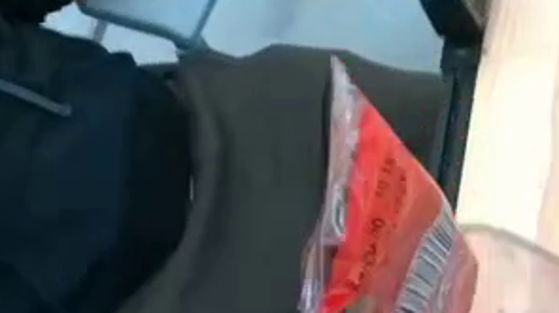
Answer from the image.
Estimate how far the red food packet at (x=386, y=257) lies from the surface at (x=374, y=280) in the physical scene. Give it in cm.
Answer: Estimated: 0.5 cm.
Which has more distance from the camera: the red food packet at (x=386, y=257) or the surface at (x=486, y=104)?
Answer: The surface at (x=486, y=104) is farther.
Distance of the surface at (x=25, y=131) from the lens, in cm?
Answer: 52.0 cm from the camera.
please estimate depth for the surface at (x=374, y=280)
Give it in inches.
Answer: The surface at (x=374, y=280) sits about 4.4 in away.
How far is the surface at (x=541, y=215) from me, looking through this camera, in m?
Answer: The depth is 0.333 m.
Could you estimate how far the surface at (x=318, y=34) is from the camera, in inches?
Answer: Close to 66.0 in.
